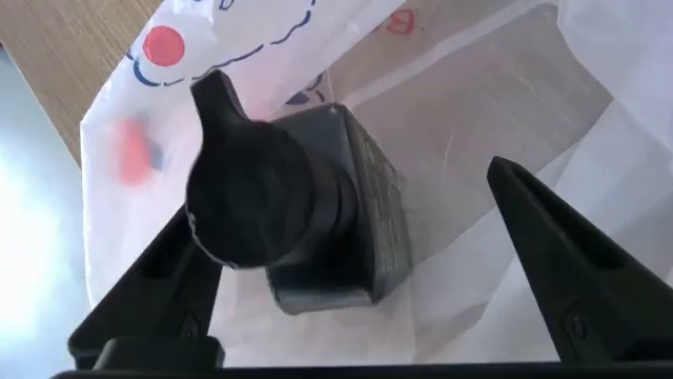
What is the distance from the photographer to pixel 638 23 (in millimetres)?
141

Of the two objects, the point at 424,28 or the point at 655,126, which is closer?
the point at 655,126

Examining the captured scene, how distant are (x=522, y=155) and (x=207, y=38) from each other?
149 mm

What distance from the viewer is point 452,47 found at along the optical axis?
19.7 centimetres

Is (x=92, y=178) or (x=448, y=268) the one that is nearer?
(x=92, y=178)

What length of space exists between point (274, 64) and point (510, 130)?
0.120m

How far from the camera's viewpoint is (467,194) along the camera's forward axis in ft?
0.571

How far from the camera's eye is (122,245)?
127mm

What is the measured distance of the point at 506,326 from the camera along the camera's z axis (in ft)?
0.469

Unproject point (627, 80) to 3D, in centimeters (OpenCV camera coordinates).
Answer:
(12.3, -4.6, 14.5)

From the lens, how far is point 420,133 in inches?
7.61

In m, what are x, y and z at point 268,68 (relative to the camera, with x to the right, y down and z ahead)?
(-0.026, -0.046, 0.134)

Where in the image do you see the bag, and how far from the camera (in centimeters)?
(494, 95), 18.2 centimeters

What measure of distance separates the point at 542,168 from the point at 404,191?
6.6 centimetres

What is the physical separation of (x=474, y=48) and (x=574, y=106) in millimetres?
62

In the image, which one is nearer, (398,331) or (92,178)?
(92,178)

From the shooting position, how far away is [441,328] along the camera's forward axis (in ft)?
0.517

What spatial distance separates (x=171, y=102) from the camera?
0.119m
